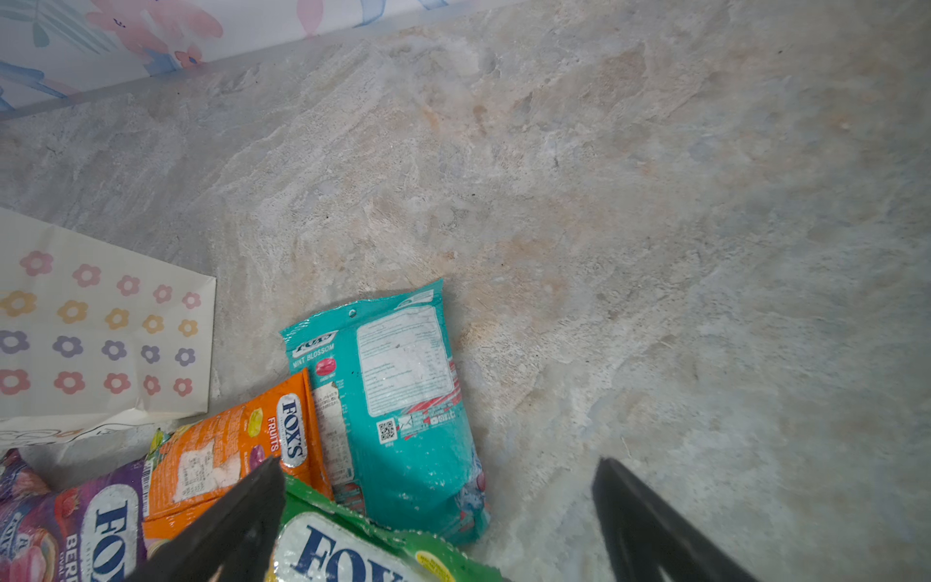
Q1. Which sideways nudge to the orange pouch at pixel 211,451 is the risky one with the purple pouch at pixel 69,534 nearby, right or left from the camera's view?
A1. Left

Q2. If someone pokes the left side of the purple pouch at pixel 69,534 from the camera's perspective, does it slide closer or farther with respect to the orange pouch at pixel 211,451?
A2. Closer

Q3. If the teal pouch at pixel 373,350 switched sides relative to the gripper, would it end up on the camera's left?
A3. No

